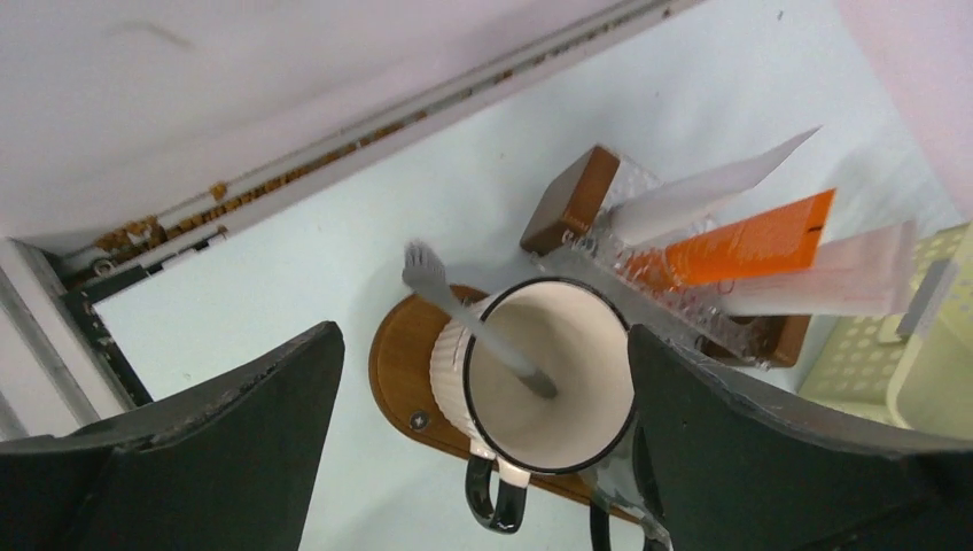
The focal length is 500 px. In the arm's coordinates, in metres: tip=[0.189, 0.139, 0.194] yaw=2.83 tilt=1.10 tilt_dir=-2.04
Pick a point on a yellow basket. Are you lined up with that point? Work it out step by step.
Yellow basket: pixel (896, 381)
Spot straight below the gripper: (412, 359)
Gap right in the image ~ 0.331 m
Gap up in the image ~ -0.015 m
Image right, in the arm's axes = (cos(yaw), sin(yaw)) = (cos(2.83), sin(2.83)) = (-0.952, 0.307)
Image up, in the arm's axes = (-sin(yaw), cos(yaw)) = (-0.307, -0.952)
Move = gap right * image right + gap up * image up = 0.331 * (-0.952, 0.307) + (-0.015) * (-0.307, -0.952) = (-0.311, 0.116) m
Goal = tip + move = (0.189, 0.139) + (-0.311, 0.116) = (-0.122, 0.255) m
Length of the move = sqrt((-0.311)**2 + 0.116**2) = 0.332 m
Lined up (within 0.02 m)? 0.332 >= 0.02, so no
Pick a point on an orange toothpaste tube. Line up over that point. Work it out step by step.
Orange toothpaste tube: pixel (764, 246)
Spot straight below the gripper: (412, 359)
Gap right in the image ~ 0.169 m
Gap up in the image ~ 0.056 m
Image right, in the arm's axes = (cos(yaw), sin(yaw)) = (cos(2.83), sin(2.83)) = (-0.952, 0.307)
Image up, in the arm's axes = (-sin(yaw), cos(yaw)) = (-0.307, -0.952)
Move = gap right * image right + gap up * image up = 0.169 * (-0.952, 0.307) + 0.056 * (-0.307, -0.952) = (-0.178, -0.001) m
Goal = tip + move = (0.189, 0.139) + (-0.178, -0.001) = (0.011, 0.138) m
Length of the move = sqrt((-0.178)**2 + (-0.001)**2) = 0.178 m
Already lined up (within 0.02 m)? 0.178 >= 0.02, so no
